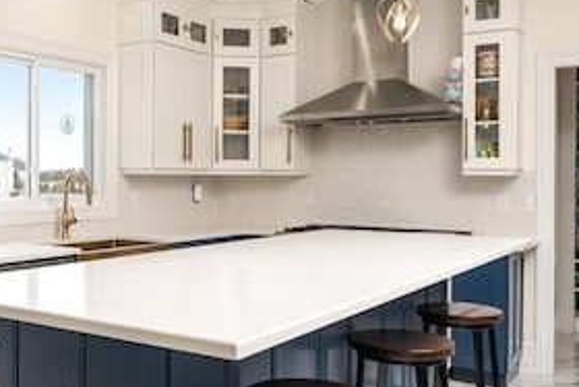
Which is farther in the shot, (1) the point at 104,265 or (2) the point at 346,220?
(2) the point at 346,220

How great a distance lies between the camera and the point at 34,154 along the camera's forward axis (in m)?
4.51

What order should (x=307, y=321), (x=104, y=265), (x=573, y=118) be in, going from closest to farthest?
(x=307, y=321), (x=104, y=265), (x=573, y=118)

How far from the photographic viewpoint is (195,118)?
5.48m

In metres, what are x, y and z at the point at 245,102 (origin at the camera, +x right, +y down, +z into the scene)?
(-0.35, -0.70, 5.79)

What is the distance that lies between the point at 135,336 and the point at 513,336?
13.3 feet

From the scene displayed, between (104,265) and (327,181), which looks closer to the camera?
(104,265)

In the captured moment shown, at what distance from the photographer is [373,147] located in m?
5.70

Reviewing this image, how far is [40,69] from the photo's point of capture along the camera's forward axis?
179 inches

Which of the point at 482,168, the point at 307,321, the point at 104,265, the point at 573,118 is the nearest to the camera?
the point at 307,321

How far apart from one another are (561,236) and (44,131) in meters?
4.34

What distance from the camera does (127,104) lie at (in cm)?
507

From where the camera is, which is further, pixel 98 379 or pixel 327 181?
pixel 327 181

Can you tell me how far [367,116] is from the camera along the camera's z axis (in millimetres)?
5139

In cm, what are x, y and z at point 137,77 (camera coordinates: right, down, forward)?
(-104, -80, 505)

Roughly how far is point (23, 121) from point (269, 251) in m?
2.21

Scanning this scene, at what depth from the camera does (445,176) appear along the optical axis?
5482 mm

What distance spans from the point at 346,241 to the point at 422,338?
0.98 metres

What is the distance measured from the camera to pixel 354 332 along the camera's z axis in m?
2.79

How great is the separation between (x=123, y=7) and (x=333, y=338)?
3.29 m

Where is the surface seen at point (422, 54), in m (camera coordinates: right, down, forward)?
(0.89, -0.97, 5.46)

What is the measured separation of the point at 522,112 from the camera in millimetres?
5148

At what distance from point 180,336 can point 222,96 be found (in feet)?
14.5
